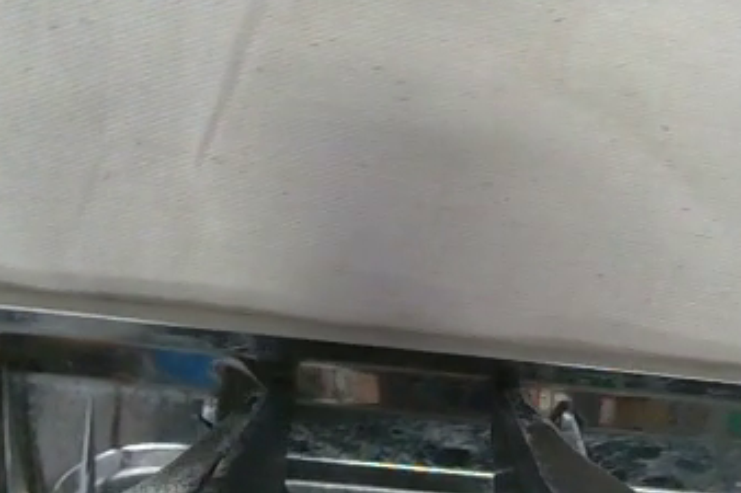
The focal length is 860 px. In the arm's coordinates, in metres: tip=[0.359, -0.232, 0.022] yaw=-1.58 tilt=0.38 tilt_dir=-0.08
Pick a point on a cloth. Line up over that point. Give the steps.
Cloth: at (698, 47)
Spot straight below the gripper: (390, 397)
Gap right in the picture ≈ 0.045 m
Gap up in the picture ≈ 0.061 m
Picture right, in the arm's axes = (cos(yaw), sin(yaw)) = (cos(-1.58), sin(-1.58)) = (-0.009, -1.000)
Picture up, in the arm's axes = (-sin(yaw), cos(yaw)) = (1.000, -0.009)
Move = gap right * picture right + gap up * picture up = 0.045 * (-0.009, -1.000) + 0.061 * (1.000, -0.009) = (0.061, -0.046) m
New position = tip + move = (0.359, -0.232) + (0.061, -0.046) = (0.420, -0.278) m
Length of the move = sqrt(0.061^2 + (-0.046)^2) = 0.076 m
Lined up already (within 0.02 m)? 0.076 >= 0.02, so no
